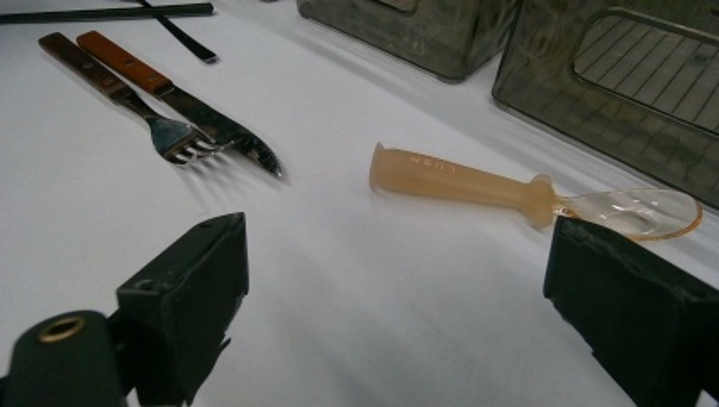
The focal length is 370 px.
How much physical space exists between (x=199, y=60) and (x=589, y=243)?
0.252 meters

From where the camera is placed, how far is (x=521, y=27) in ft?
0.566

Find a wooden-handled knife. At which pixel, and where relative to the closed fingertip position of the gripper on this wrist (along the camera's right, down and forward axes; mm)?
(185, 105), offset (-106, -61, 93)

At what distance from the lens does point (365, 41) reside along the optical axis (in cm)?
25.0

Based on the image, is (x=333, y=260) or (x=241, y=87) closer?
(x=333, y=260)

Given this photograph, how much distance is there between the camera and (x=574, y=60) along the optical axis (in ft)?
0.540

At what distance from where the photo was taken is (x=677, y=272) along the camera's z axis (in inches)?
2.55

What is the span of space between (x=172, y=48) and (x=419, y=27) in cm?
17.3

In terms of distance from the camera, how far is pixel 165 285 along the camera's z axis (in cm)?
5.9

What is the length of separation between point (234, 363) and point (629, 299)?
113 mm

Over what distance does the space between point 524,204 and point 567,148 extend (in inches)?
2.05

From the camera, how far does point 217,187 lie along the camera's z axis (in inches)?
6.84

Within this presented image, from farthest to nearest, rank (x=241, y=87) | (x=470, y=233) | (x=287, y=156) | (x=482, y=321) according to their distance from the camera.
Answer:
1. (x=241, y=87)
2. (x=287, y=156)
3. (x=470, y=233)
4. (x=482, y=321)

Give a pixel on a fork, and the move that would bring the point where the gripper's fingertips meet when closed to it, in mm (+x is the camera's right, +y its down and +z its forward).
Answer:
[128, 97], offset (-142, -67, 98)

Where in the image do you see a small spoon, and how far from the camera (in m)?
(458,182), 0.160 m

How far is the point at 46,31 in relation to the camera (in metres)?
0.278

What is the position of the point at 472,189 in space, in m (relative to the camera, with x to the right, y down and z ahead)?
(0.049, -0.006, 0.160)

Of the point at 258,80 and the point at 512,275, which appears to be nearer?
the point at 512,275

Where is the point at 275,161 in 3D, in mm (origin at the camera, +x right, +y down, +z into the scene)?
(-40, -20, 177)

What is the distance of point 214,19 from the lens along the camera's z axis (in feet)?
0.932
